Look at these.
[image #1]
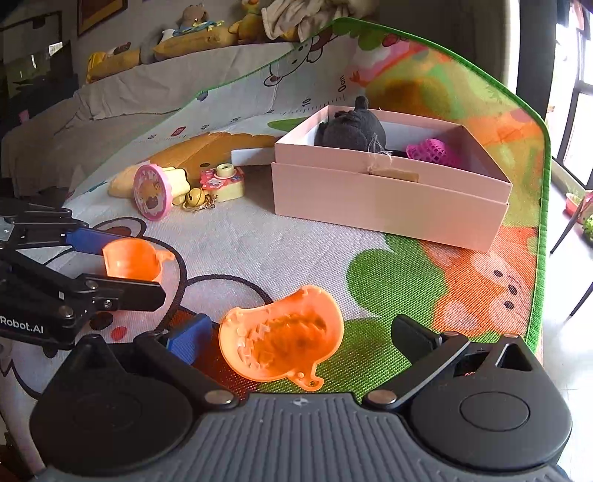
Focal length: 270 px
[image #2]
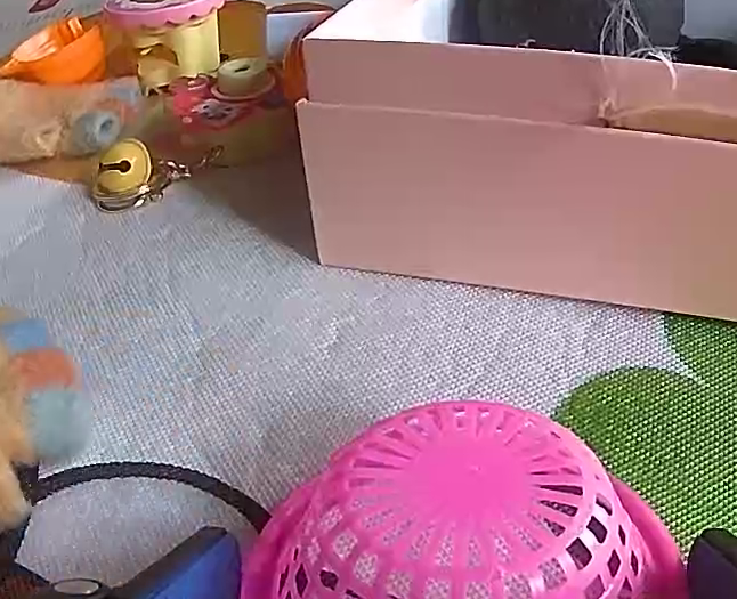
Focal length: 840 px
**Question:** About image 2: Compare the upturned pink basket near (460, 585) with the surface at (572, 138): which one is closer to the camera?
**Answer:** The upturned pink basket near (460, 585), I think.

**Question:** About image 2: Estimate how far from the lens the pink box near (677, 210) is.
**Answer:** Looks like 19.0 cm.

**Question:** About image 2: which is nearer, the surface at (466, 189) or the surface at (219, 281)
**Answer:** The surface at (466, 189) is closer.

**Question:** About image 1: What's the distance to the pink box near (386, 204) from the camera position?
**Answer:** Roughly 20.6 cm.

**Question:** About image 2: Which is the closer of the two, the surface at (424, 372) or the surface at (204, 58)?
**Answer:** The nearer one is the surface at (424, 372).

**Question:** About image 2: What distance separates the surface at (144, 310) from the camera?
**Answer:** 23.3 cm or so.

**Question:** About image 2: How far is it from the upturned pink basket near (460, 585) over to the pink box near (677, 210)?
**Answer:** 11.7 cm or so.

